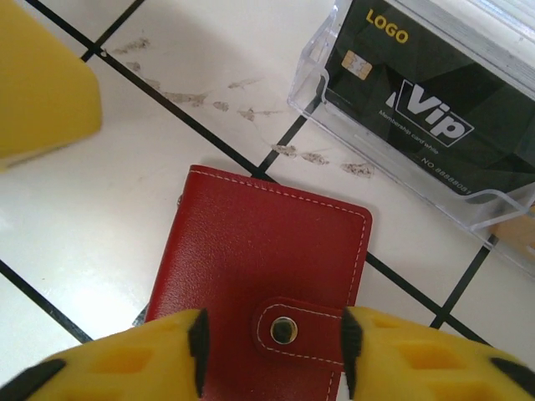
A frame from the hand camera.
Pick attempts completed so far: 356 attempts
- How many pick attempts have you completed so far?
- I have completed 356 pick attempts so far.
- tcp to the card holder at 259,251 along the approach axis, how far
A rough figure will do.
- Approx. 4cm
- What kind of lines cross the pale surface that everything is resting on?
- Straight black grid lines
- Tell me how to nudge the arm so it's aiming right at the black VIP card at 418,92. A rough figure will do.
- 5cm right and 6cm up
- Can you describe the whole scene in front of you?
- I see a red wallet-like case with a snap strap lying on a white tiled surface, with the yellow and black tips of my gripper on either side of it. At the upper right is a clear plastic box with a black VIP membership card in it, and part of a yellow object shows at the upper left. Some brownish smudges mark the tiles between them.
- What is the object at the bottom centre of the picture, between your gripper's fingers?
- A red wallet-like case
